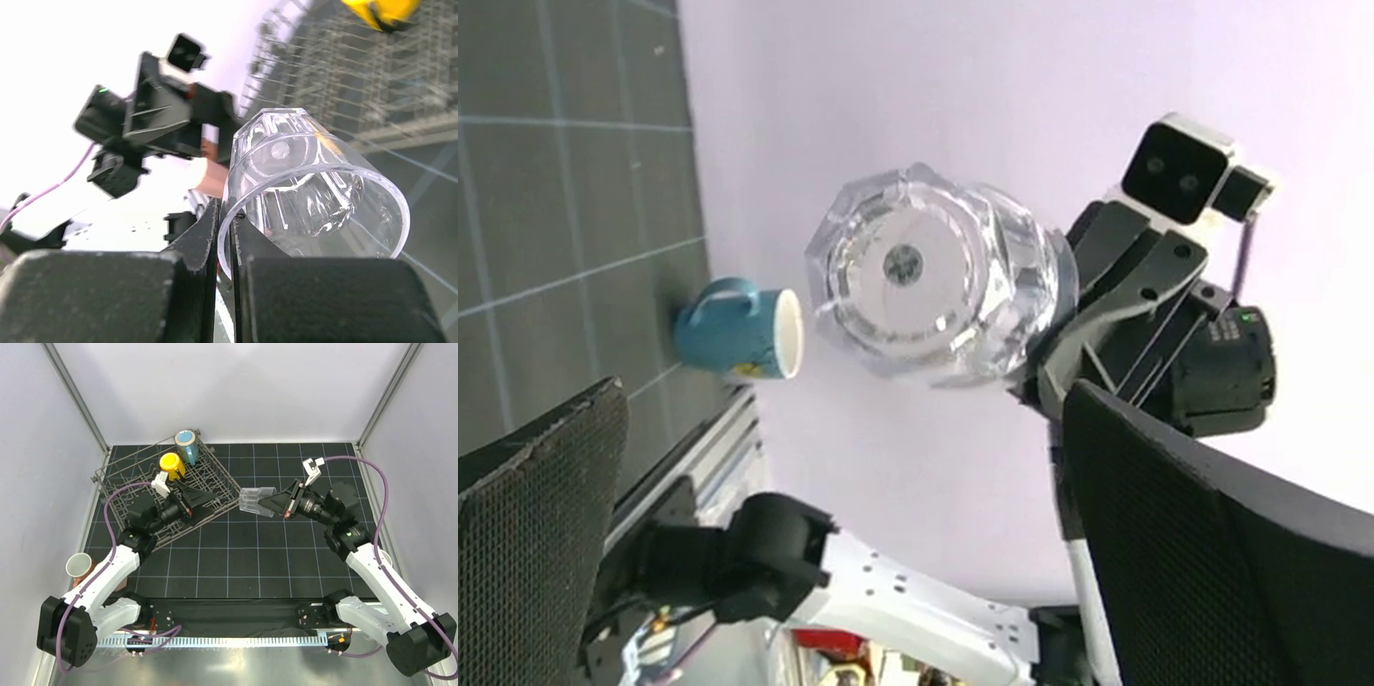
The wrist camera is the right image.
The blue mug at column 734, row 331 or the tumbler at column 932, row 278: which one is nearer the camera?
Answer: the tumbler
I need the width of the blue mug at column 734, row 331.
Answer: 4.8 inches
The tumbler at column 932, row 278 — how wide is it in reality?
Answer: 3.3 inches
Based on this photo, what's the distance between the blue mug at column 734, row 331 and the tumbler at column 932, row 278?
Answer: 18.2 inches
